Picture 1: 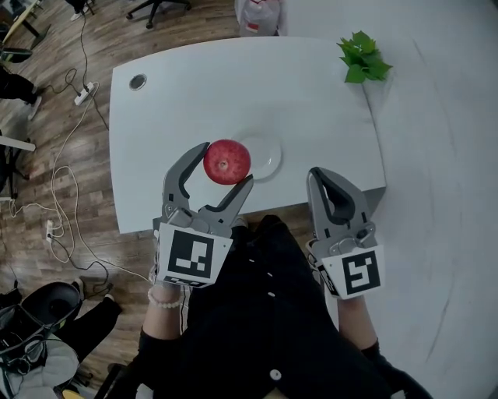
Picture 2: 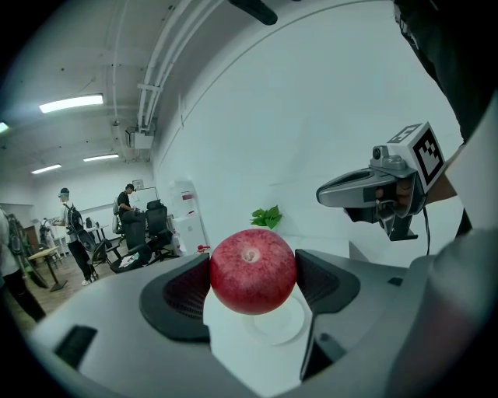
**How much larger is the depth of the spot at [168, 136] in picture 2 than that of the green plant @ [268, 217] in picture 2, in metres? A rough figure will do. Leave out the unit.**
1.3

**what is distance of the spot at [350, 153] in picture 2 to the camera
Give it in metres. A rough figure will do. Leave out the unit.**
0.4

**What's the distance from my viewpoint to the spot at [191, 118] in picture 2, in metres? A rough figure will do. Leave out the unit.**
1.2

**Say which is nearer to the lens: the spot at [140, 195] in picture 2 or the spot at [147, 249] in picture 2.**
spot at [147, 249] in picture 2

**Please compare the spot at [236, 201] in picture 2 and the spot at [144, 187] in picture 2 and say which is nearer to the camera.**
spot at [236, 201] in picture 2

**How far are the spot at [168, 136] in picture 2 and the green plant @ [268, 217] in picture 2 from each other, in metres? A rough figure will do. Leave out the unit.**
2.5

